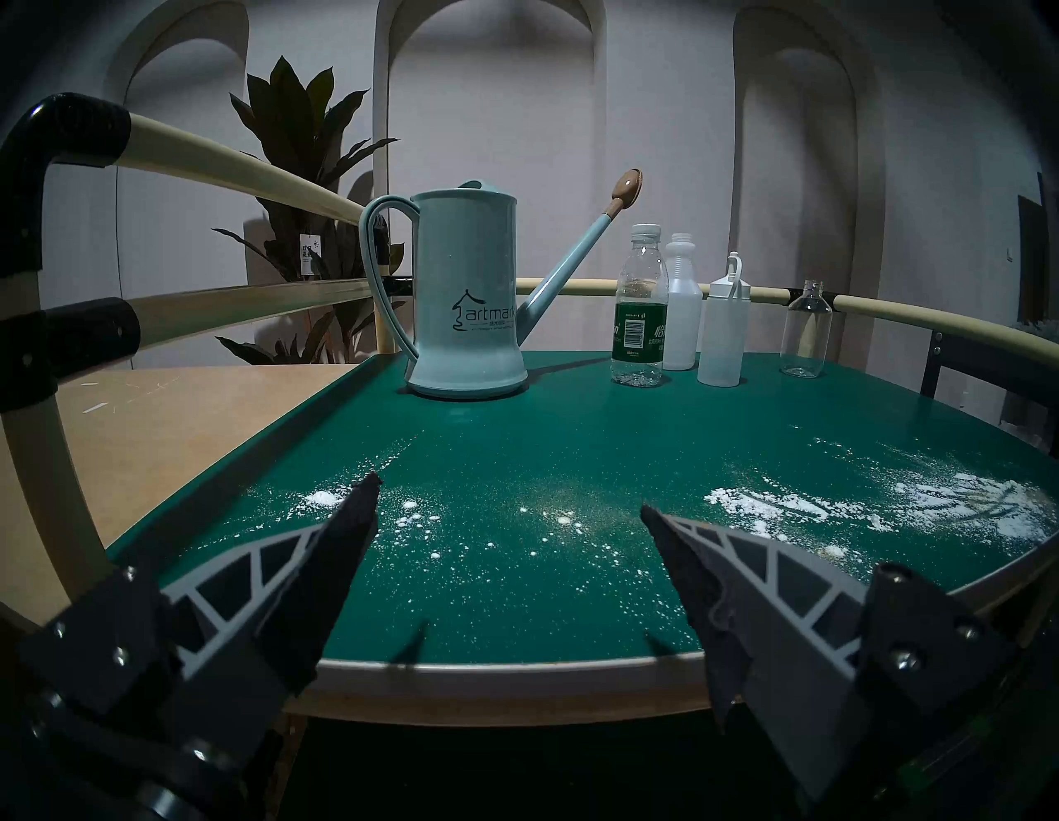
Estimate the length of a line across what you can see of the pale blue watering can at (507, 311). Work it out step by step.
True span ≈ 20.0 cm
Opposite edges: (499, 191), (513, 391)
Apparent span = √((513 − 499)² + (391 − 191)²) = 200 px
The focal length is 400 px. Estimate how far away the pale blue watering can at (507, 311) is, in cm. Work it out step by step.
Depth = focal length × true span ÷ apparent span = 400 × 20.0 ÷ 200 = 40.0 cm
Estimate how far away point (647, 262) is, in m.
0.44
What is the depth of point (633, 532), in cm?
20.5
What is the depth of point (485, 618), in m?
0.15
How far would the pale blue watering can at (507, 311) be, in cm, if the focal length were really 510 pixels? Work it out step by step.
Depth = focal length × true span ÷ apparent span = 510 × 20.0 ÷ 200 = 51.0 cm
